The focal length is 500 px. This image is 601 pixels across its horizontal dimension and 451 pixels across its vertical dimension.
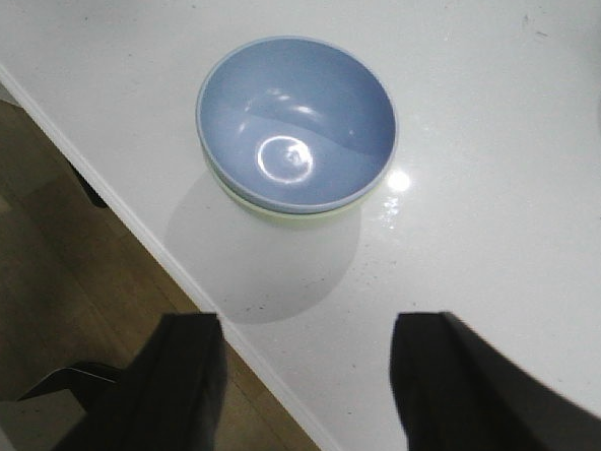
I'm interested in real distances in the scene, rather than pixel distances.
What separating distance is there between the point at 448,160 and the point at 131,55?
0.287 metres

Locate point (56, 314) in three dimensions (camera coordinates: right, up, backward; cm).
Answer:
(-53.4, -19.4, -110.2)

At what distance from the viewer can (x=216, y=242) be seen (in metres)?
0.365

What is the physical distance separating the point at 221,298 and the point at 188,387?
0.264 m

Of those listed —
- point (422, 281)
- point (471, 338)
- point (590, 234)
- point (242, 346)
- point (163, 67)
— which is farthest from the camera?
point (163, 67)

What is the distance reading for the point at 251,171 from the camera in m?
0.365

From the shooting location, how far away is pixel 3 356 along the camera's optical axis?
1058mm

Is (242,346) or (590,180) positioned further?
(590,180)

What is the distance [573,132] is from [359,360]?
0.271 meters

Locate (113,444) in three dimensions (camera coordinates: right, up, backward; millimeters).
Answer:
(-28, -33, -76)

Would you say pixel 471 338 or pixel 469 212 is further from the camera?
pixel 469 212

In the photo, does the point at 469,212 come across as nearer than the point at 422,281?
No

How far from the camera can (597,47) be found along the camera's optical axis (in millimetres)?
474

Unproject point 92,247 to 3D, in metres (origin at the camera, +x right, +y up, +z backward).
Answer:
(-0.486, -0.051, -1.174)

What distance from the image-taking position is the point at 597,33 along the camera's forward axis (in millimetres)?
483

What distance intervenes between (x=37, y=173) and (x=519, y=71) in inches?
45.98

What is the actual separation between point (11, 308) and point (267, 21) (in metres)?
0.953

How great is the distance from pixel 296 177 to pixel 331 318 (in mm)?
107

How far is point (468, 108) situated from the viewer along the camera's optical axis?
17.04 inches

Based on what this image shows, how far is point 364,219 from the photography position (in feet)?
1.244

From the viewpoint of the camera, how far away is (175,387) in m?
0.087

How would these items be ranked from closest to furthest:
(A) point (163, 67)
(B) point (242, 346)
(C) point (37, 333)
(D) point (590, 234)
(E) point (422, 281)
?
(B) point (242, 346) → (E) point (422, 281) → (D) point (590, 234) → (A) point (163, 67) → (C) point (37, 333)

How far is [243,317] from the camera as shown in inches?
13.47
